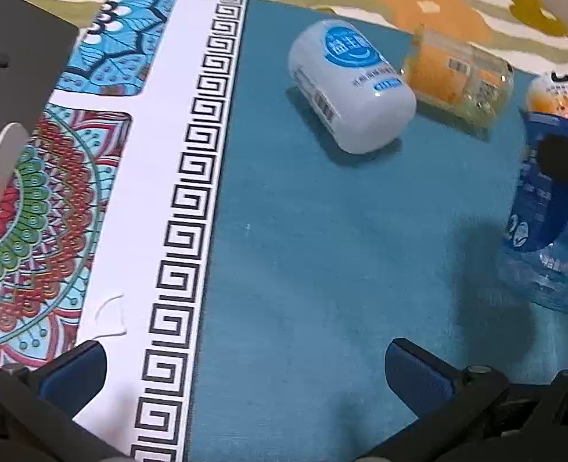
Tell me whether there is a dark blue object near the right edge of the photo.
Yes, there is.
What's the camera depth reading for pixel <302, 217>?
265 millimeters
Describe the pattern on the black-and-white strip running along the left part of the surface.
It has a repeating Greek key pattern of angular, squared spirals.
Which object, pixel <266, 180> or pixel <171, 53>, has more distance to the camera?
pixel <171, 53>
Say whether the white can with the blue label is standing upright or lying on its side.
The white can is lying on its side.
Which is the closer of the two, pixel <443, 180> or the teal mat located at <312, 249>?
the teal mat located at <312, 249>
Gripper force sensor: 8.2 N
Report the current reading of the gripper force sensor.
The gripper force sensor reads 8.2 N.
